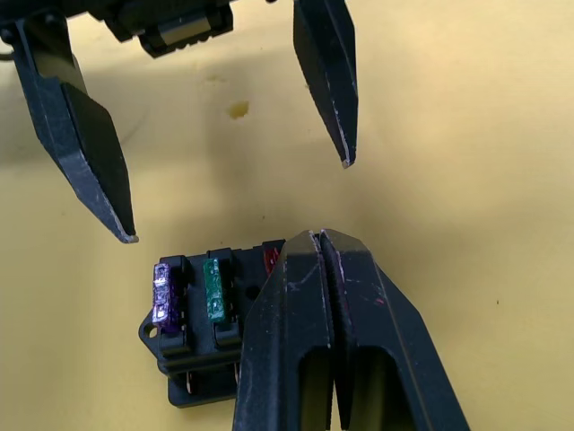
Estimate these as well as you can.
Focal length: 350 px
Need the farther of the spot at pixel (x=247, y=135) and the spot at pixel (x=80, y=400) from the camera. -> the spot at pixel (x=247, y=135)
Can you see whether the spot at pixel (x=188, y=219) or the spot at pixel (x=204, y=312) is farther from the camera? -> the spot at pixel (x=188, y=219)
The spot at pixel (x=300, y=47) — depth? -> approximately 13 cm
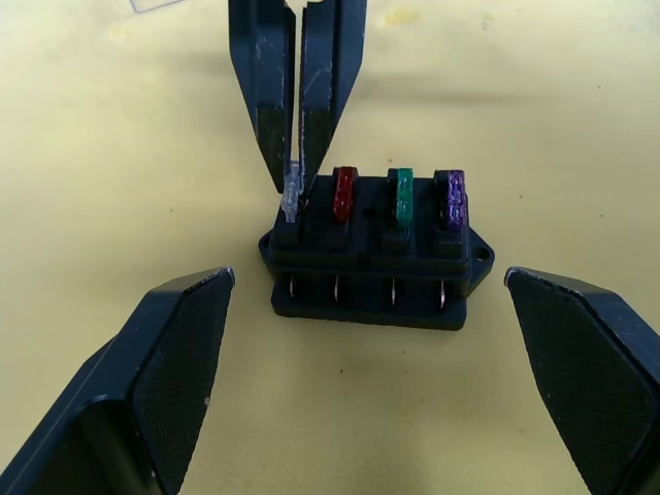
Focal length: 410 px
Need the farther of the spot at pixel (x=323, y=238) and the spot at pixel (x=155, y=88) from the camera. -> the spot at pixel (x=155, y=88)
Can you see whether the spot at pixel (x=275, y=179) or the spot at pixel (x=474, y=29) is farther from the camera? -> the spot at pixel (x=474, y=29)
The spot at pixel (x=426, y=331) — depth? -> approximately 13 cm
